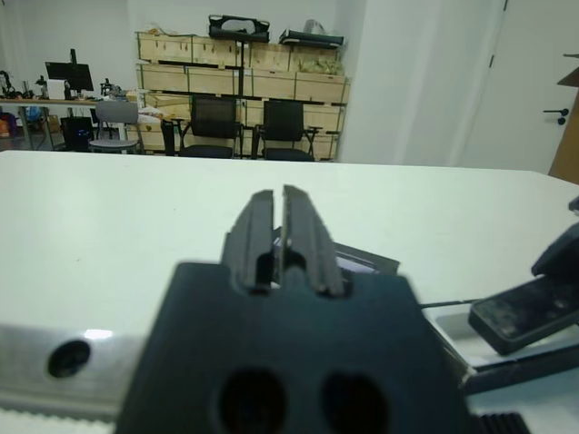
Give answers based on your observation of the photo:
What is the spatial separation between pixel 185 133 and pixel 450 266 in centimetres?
261.7

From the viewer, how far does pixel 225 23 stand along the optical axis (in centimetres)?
242.2

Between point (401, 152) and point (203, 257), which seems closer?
point (203, 257)

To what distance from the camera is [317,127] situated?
9.393 feet

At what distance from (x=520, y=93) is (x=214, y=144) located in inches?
105.78

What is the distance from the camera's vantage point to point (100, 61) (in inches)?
116.68

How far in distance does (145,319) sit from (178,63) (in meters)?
2.960

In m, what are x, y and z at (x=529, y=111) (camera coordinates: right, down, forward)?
(1.941, -0.858, 2.239)

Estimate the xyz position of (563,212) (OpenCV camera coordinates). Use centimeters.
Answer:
(47.1, -0.9, 47.5)

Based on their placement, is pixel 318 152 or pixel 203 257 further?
pixel 318 152

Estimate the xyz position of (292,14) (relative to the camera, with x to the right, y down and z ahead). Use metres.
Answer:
(0.027, -2.132, 2.833)

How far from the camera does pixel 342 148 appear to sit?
2.841m

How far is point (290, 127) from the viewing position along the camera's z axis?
2.616 m

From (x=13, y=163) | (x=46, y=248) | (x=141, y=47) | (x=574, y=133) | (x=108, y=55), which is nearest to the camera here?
(x=46, y=248)

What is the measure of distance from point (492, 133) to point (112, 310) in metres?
3.207

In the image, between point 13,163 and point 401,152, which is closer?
point 13,163

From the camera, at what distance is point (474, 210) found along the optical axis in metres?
0.440

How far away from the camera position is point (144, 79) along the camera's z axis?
2.522 meters

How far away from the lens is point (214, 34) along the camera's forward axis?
94.63 inches

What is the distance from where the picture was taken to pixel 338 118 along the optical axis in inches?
112.62

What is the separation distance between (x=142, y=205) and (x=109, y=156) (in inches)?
13.11

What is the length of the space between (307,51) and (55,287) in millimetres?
3026

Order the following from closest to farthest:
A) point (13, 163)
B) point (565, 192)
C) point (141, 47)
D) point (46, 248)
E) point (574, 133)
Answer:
point (46, 248)
point (13, 163)
point (565, 192)
point (574, 133)
point (141, 47)
